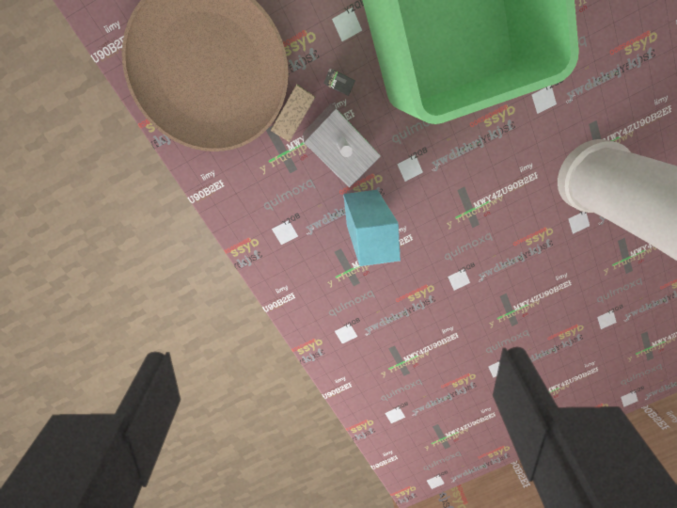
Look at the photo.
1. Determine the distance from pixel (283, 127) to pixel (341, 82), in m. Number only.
0.087
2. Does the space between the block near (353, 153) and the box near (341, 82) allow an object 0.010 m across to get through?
yes
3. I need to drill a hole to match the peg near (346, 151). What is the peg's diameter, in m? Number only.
0.011
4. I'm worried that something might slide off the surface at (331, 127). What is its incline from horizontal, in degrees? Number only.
0
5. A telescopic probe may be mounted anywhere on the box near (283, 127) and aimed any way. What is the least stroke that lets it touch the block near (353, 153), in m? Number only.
0.009
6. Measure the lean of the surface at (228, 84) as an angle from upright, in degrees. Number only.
90
